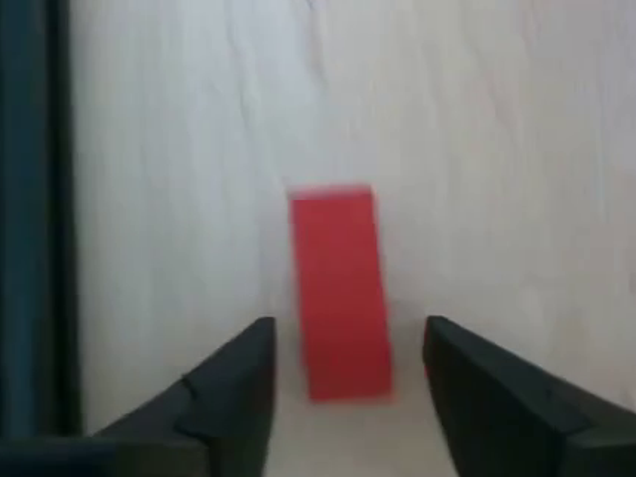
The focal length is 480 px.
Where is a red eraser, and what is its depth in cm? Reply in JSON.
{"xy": [343, 292], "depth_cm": 11.0}
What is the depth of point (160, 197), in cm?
11.3
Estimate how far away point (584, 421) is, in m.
0.061
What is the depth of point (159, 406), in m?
0.066
